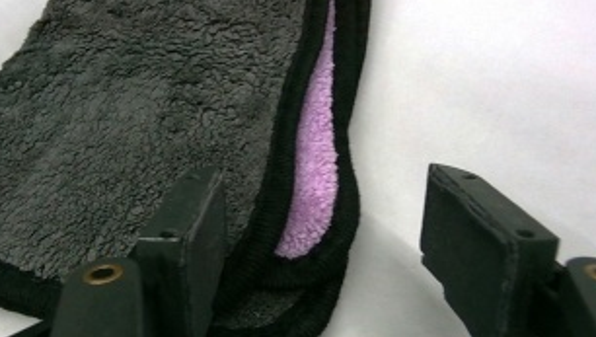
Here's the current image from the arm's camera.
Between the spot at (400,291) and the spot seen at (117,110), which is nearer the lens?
the spot at (400,291)
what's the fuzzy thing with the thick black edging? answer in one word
towel
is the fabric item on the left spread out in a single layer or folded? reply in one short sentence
it's folded over on itself.
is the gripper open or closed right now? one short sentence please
the gripper is open, with a clear gap between its jaws.
